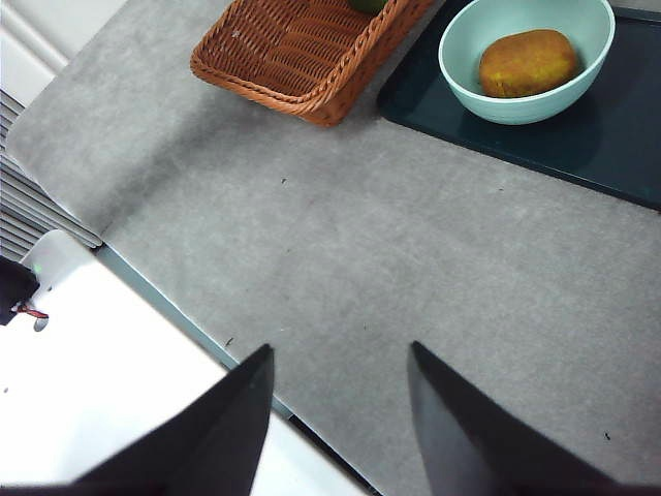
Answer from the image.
Starting at the middle of the photo, does the path to the yellow-brown fruit near (x=527, y=62) head away from or towards the left border? Away from.
If the gripper moved left, as seen from its wrist camera, would that carry it toward the yellow-brown fruit near (x=527, y=62)? No.
